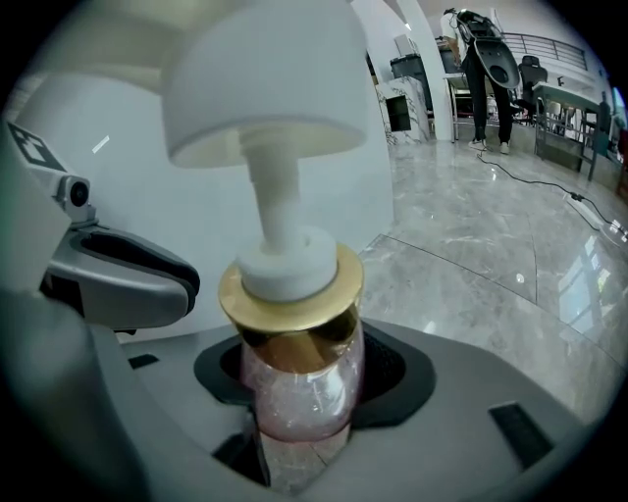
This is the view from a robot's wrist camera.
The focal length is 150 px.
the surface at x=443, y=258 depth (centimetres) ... 27.2
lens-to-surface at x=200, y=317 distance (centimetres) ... 18.0
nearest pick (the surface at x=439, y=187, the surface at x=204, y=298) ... surface at x=204, y=298
